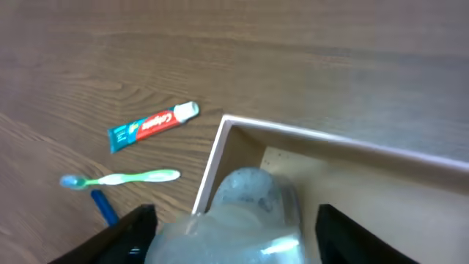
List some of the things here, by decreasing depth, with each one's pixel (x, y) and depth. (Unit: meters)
toothpaste tube: [122, 136]; 0.323 m
green toothbrush: [74, 182]; 0.323 m
blue pen: [110, 215]; 0.300 m
beige storage box: [418, 204]; 0.190 m

